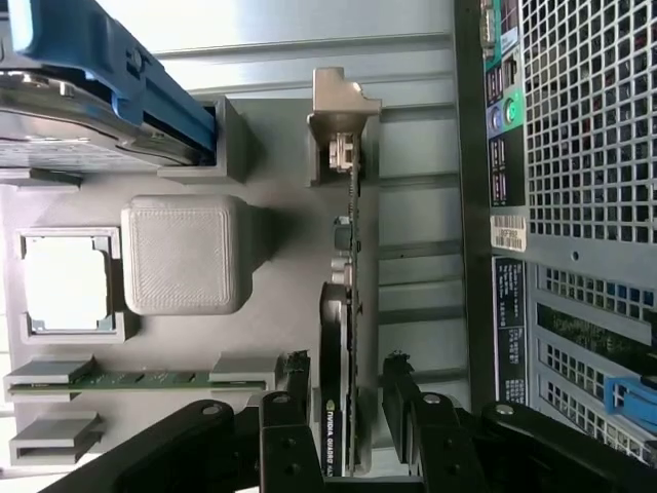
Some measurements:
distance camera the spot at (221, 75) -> 231 mm
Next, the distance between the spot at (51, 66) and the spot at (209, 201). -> 42 mm
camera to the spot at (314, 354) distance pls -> 240 mm
